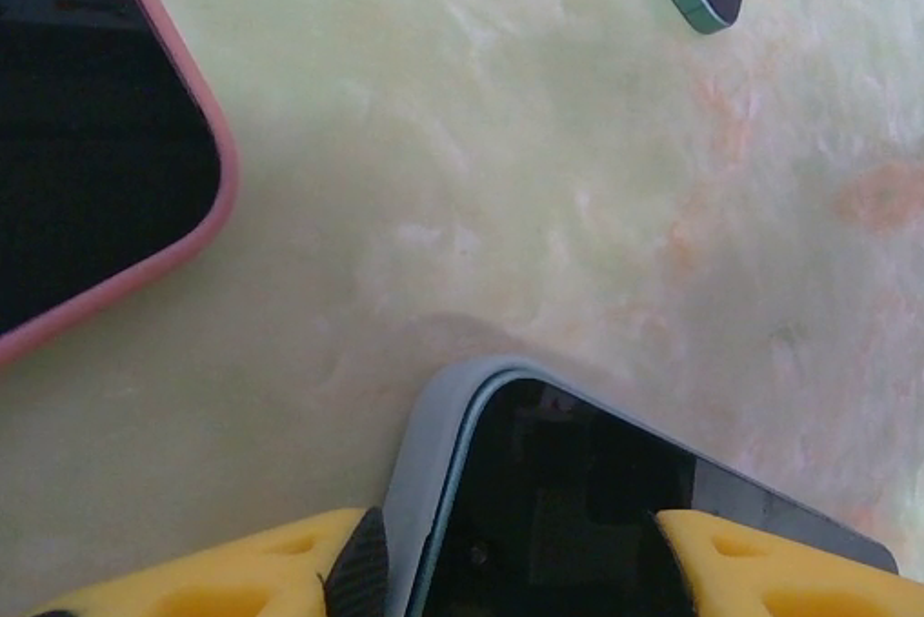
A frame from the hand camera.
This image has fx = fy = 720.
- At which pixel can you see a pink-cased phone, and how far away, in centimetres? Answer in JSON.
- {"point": [31, 150], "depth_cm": 7.4}
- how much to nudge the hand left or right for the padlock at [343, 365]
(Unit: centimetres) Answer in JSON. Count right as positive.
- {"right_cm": null}
